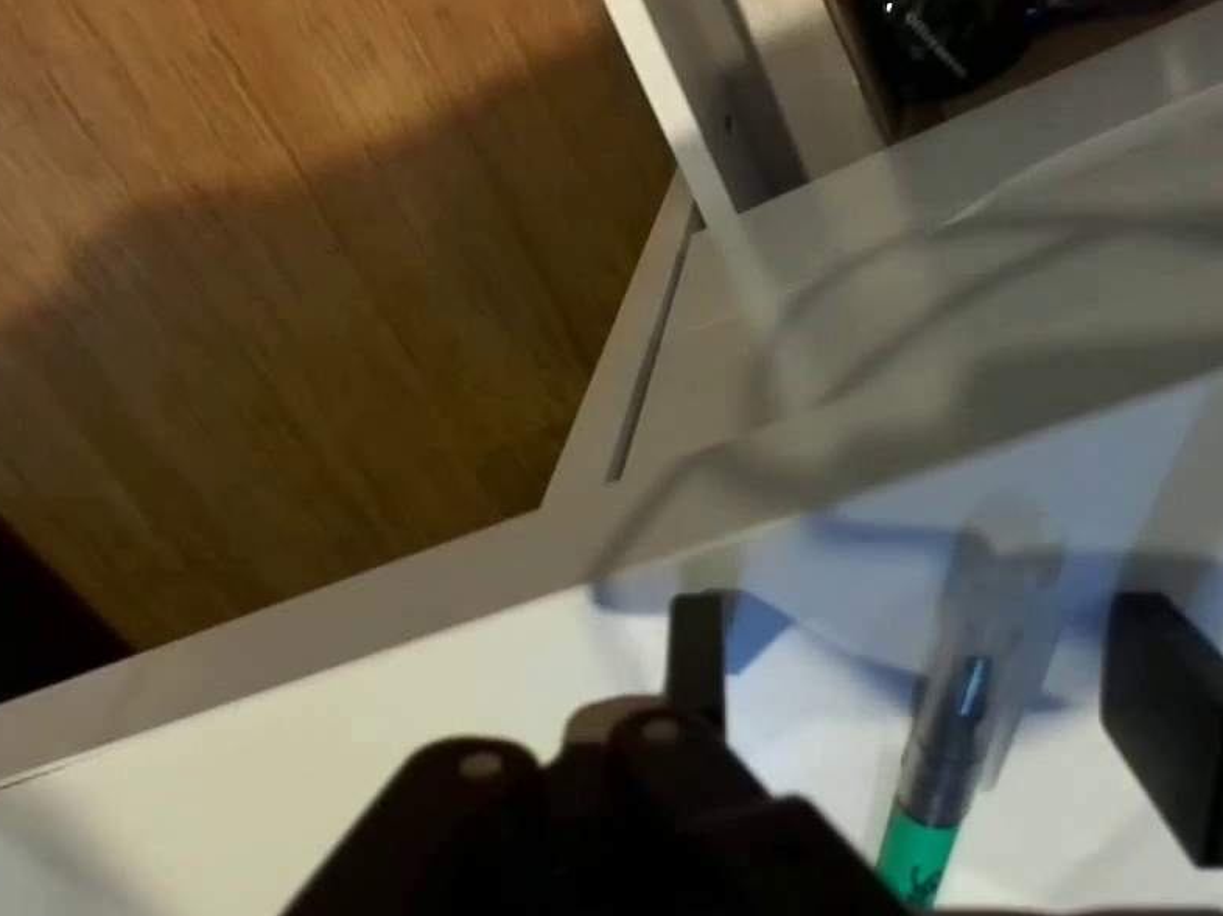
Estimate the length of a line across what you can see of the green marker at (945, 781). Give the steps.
True size ≈ 1.2 cm
Edge pixels: (901, 770), (976, 789)
Size in the image = √((976 − 901)² + (789 − 770)²) = 77 px
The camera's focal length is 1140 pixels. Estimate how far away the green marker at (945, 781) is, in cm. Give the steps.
Distance = focal length × true size ÷ size in the image = 1140 × 1.2 ÷ 77 = 17.8 cm
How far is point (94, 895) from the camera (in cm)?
22.2
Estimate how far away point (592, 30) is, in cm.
81.9
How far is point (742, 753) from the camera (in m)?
0.188
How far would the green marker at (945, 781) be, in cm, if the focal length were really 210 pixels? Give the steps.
Distance = focal length × true size ÷ size in the image = 210 × 1.2 ÷ 77 = 3.3 cm
